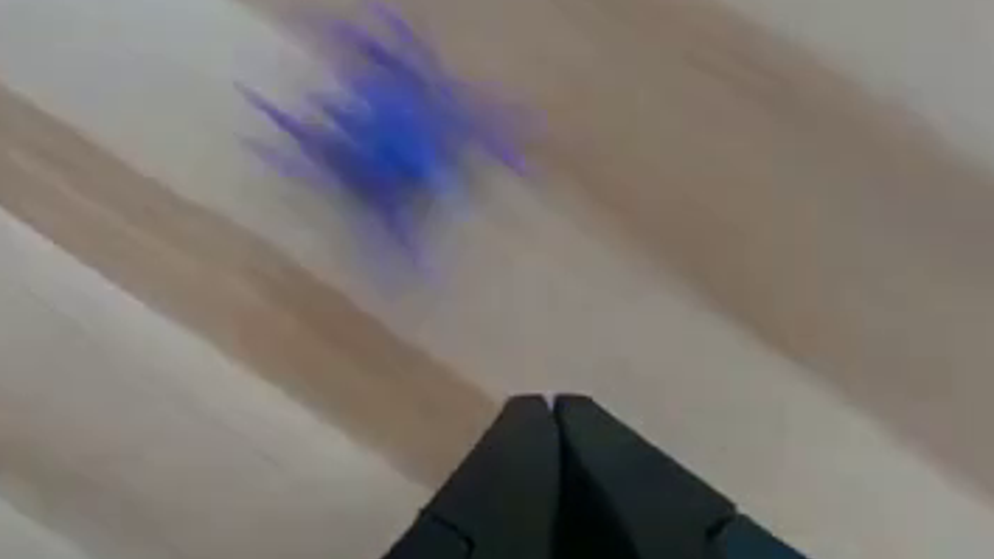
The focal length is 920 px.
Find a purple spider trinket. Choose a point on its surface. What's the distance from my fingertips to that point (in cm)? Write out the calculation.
Where the fingertips would meet: pixel (564, 434), depth ≈ 10.9 cm
Purple spider trinket: pixel (391, 141), depth ≈ 11.8 cm
Ahead = object depth - fingertip depth = 11.8 - 10.9 = 0.9 cm
Right of the fingertips ≈ -2.1 cm
Down from the fingertips ≈ -3.6 cm
Straight-line distance = √(ahead² + right² + down²) = √(0.9² + (-2.1)² + (-3.6)²) = 4.3 cm
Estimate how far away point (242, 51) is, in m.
0.118
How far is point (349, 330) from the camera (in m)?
0.126
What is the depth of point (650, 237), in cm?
11.6
